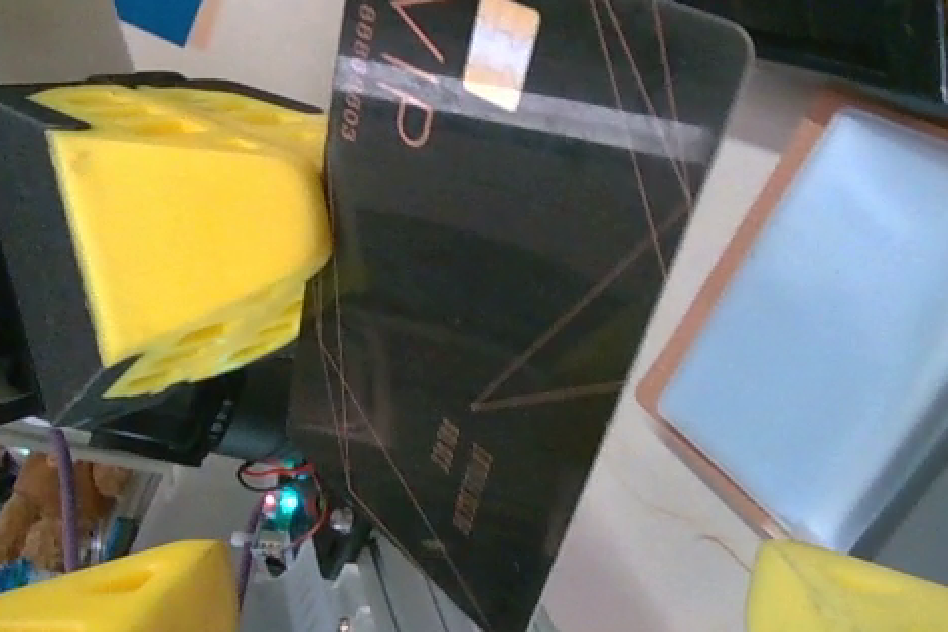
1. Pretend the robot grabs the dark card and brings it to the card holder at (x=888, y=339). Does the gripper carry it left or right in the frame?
right
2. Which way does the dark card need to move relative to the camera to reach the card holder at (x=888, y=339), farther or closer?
farther
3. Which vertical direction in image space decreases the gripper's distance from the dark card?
up
